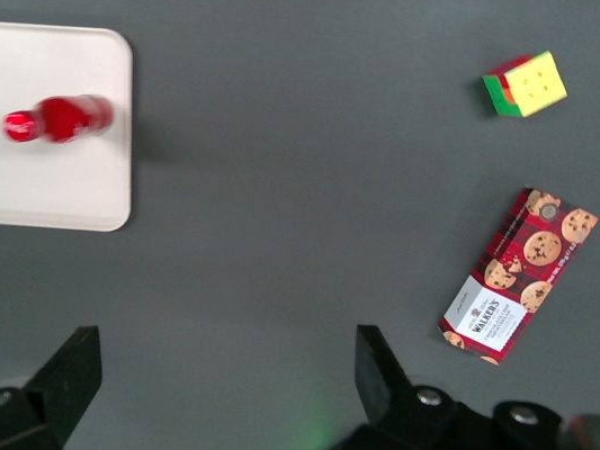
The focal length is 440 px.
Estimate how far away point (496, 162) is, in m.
0.58
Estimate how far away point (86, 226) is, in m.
0.60
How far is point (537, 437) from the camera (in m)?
0.08
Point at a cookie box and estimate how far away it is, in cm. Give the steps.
Position in the image: (518, 277)
Opposite edges: (468, 352), (562, 201)
Span in the image = √((562 − 468)² + (352 − 201)²) = 178 px
Real span ≈ 23.7 cm
Depth = focal length × real span ÷ span in the image = 440 × 23.7 ÷ 178 = 58.6 cm
